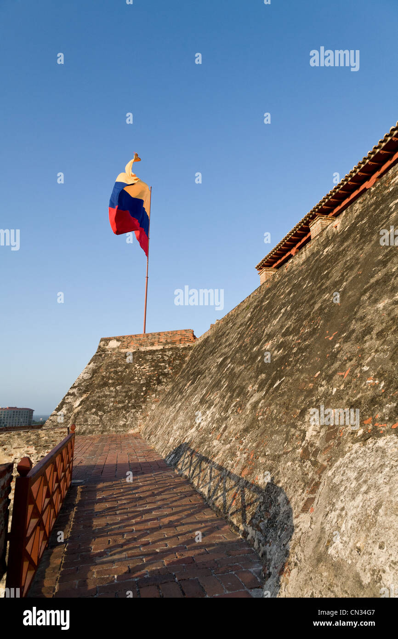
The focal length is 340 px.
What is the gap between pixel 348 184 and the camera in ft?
26.1

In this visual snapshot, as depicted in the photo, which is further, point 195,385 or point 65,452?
point 195,385

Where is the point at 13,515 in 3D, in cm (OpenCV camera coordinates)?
(-135, 143, 248)

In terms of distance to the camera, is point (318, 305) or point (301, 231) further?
point (301, 231)

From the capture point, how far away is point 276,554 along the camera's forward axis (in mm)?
2738

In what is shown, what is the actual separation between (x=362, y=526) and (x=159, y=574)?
1.77 meters

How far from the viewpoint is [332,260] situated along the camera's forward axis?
6.08 m

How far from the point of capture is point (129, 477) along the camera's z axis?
6.35m

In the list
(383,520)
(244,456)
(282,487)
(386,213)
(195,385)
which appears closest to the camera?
(383,520)

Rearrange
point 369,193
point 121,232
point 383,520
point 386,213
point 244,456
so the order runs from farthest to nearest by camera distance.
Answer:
point 121,232 → point 369,193 → point 386,213 → point 244,456 → point 383,520

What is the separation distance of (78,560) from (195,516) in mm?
1486

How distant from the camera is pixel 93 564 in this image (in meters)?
3.09

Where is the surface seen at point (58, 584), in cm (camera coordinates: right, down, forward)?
(-114, 215, 275)

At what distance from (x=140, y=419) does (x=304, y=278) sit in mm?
10423

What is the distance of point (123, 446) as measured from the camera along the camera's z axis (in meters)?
10.8

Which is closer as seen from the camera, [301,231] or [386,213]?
[386,213]

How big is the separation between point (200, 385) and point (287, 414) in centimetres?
557

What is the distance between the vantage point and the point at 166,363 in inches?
659

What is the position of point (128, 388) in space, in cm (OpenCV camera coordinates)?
(-327, 321, 1590)

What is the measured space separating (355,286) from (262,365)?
1.99 metres

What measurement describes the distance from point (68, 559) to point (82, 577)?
1.47 ft

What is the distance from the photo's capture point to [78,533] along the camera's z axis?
12.6 feet

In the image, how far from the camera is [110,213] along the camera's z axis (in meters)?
18.2
